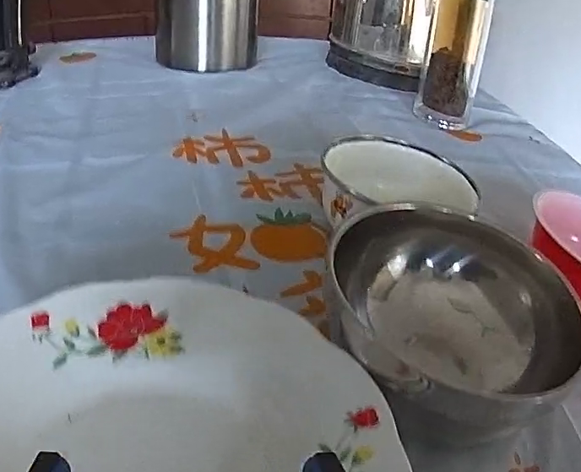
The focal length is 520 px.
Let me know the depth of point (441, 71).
Close to 53.7cm.

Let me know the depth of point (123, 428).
Close to 18.6cm.

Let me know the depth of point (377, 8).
Close to 63.0cm.

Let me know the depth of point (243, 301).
Close to 21.3cm.

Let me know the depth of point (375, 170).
Close to 37.1cm.

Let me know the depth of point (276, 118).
Close to 49.9cm.

